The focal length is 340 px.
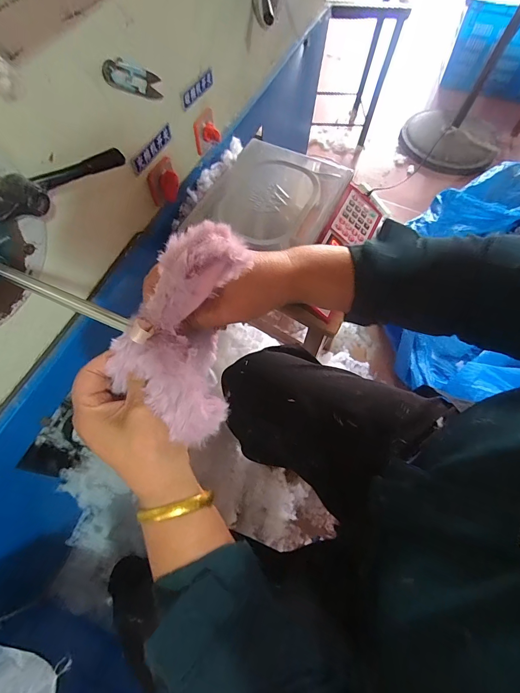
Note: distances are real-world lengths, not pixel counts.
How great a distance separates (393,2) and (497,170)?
67.0 centimetres

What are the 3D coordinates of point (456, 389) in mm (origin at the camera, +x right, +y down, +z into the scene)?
(560, 123, 973)

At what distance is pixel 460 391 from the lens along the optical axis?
0.968 m

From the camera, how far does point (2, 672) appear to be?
393 millimetres

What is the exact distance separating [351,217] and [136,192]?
400 mm

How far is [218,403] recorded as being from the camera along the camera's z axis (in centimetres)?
24.9

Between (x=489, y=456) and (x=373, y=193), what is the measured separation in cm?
134.4

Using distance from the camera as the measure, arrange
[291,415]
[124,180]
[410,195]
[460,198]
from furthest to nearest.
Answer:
[410,195], [460,198], [124,180], [291,415]

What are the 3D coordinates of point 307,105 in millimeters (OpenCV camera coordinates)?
(188, -950, 1347)

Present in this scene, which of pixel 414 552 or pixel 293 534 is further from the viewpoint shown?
pixel 293 534

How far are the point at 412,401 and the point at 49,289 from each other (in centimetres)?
44.5

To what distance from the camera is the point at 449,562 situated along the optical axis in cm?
19.1

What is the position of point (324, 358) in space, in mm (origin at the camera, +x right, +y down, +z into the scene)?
(193, 36, 1017)

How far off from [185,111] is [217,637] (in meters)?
0.676

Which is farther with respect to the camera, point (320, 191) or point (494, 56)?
point (494, 56)

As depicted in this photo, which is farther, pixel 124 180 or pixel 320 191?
pixel 320 191

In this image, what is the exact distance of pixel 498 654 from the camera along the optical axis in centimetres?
14.8

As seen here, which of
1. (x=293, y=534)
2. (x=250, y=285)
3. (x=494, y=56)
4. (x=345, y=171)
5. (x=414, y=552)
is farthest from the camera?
(x=494, y=56)

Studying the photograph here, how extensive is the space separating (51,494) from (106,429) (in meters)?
0.458

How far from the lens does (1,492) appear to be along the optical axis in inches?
19.71

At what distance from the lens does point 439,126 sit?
153.2 cm

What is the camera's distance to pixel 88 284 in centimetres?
51.1

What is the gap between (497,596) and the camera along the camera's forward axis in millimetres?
162
